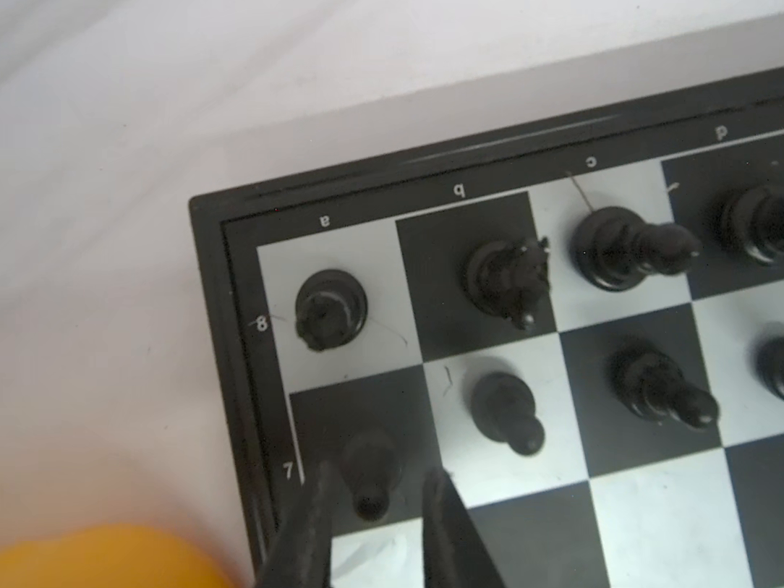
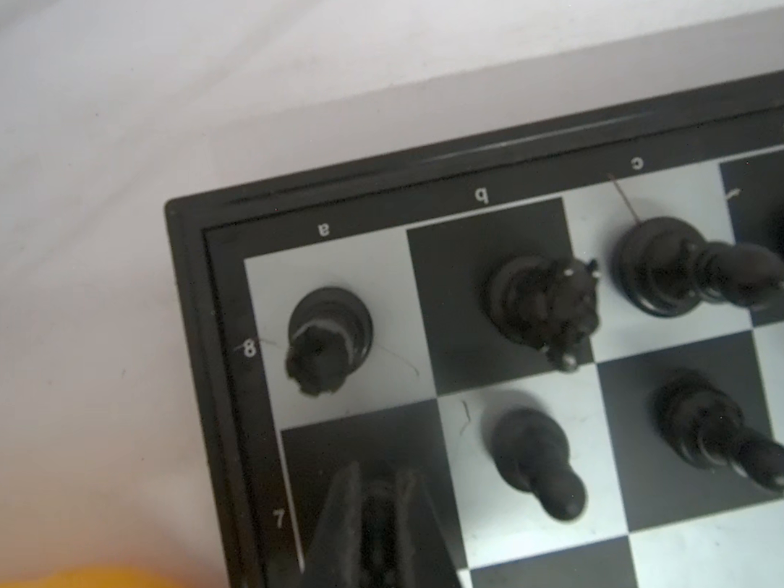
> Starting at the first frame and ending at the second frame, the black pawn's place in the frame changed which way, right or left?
Right.
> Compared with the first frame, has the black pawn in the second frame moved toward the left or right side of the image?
Right.
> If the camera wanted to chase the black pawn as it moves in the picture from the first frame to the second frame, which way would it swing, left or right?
Right.
